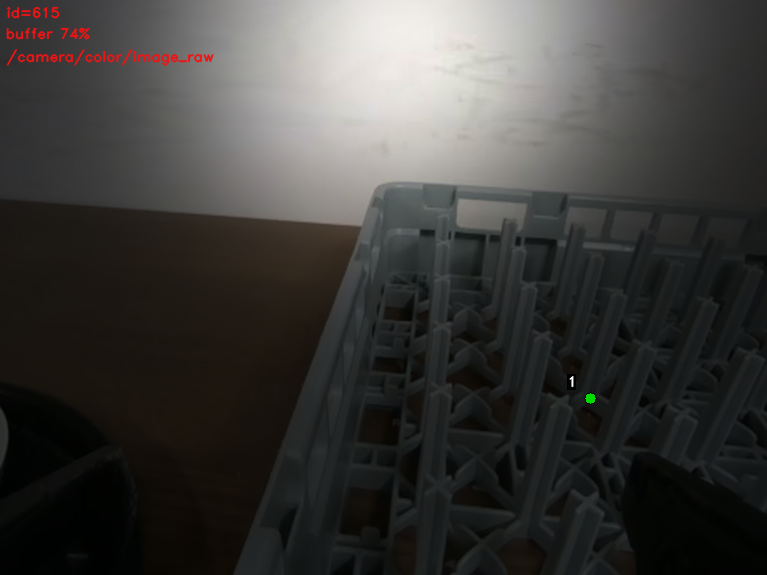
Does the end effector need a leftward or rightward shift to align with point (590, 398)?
right
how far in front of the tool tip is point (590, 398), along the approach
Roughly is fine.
0.22 meters
